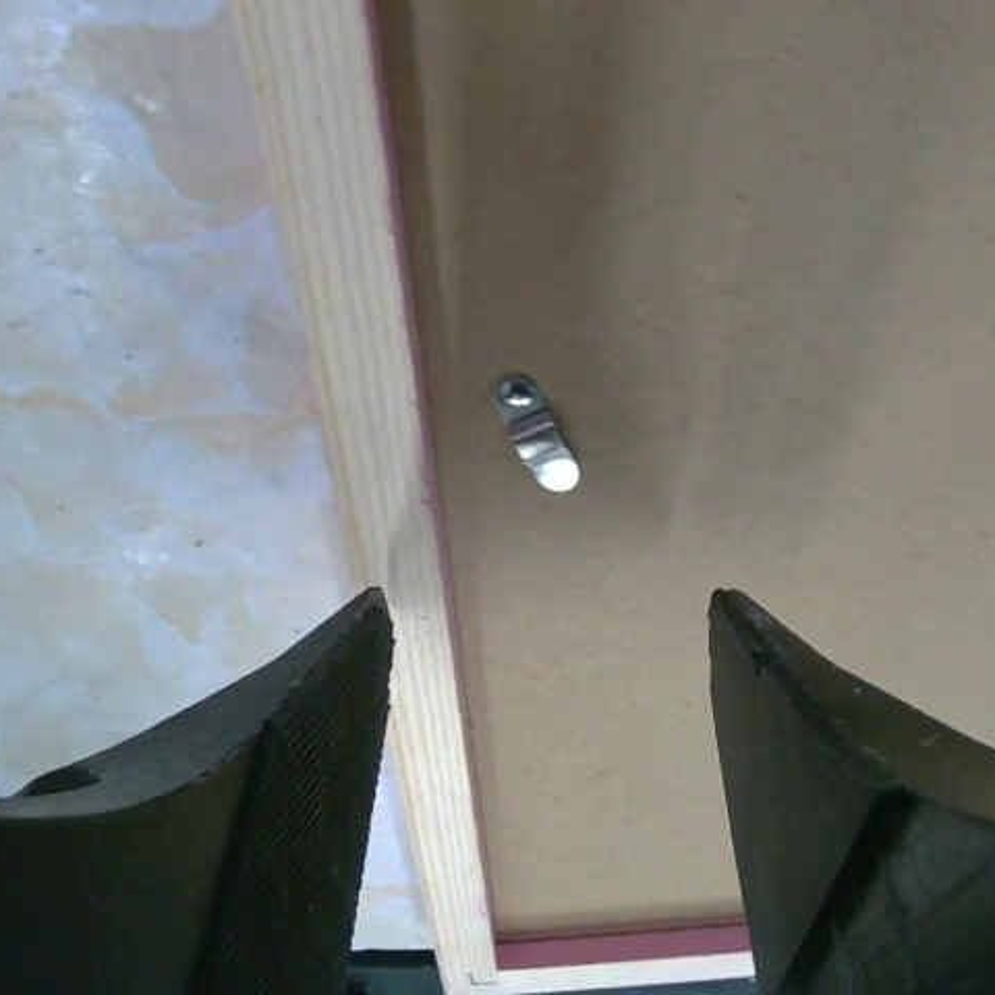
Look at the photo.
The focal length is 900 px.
Only counting the approach direction, the small metal clip is forward of the fingertip plane by 0.03 m.
